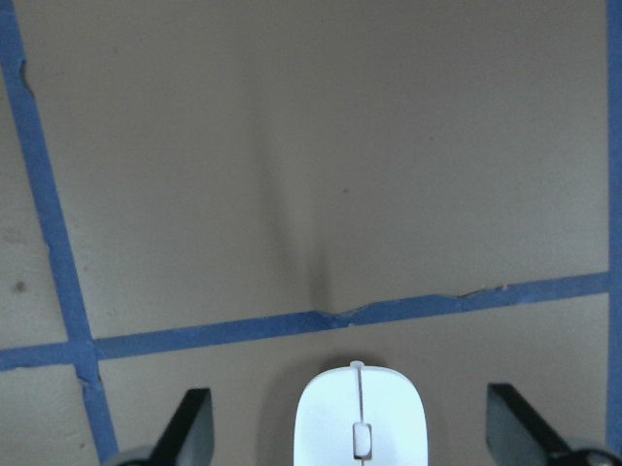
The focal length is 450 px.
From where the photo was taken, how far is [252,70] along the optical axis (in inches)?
7.00

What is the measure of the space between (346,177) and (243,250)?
53mm

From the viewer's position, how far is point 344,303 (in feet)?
0.651

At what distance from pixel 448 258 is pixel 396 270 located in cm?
2.3

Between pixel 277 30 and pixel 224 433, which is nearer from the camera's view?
pixel 277 30

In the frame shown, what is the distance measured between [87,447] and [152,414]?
0.035 metres

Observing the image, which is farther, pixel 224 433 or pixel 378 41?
pixel 224 433

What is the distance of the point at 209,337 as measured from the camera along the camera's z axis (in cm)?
19.8

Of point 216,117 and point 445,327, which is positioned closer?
point 216,117

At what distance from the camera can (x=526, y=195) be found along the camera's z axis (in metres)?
0.193

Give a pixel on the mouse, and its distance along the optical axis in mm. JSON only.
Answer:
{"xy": [360, 418], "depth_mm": 187}

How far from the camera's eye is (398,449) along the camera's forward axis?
0.187 m

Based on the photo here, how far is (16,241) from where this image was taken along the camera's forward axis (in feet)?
0.610

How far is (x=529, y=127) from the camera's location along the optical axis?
18.8cm

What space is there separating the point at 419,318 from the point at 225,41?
14.2 cm

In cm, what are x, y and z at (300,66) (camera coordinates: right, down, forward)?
(-0.5, -6.6, 17.9)

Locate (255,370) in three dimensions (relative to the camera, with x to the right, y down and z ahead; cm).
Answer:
(-2.6, 6.2, 20.3)

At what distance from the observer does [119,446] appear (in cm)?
20.6
